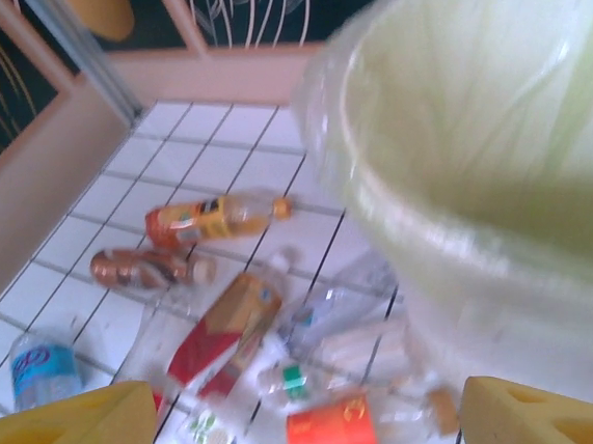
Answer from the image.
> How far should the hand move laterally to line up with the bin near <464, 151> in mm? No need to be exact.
Best guess: 148 millimetres to the right.
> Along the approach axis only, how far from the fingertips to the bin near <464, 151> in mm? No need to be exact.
302 millimetres along the approach axis.
